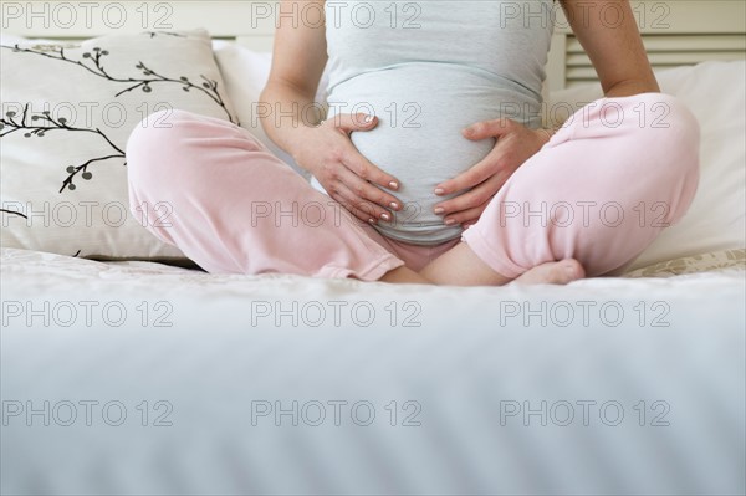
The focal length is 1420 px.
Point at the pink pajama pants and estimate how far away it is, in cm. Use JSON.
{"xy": [515, 228], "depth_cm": 202.5}
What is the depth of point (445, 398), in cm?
154.3
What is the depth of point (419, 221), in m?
2.229
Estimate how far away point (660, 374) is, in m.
1.539
